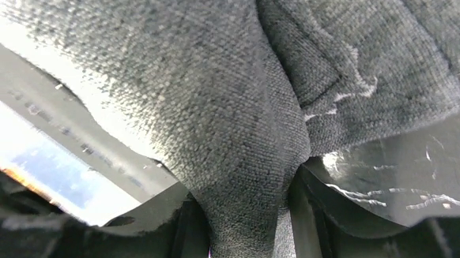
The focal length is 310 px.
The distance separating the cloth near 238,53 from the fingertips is 8.2cm.
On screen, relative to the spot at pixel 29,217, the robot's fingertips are higher.
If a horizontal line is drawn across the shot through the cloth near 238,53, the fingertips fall below it.
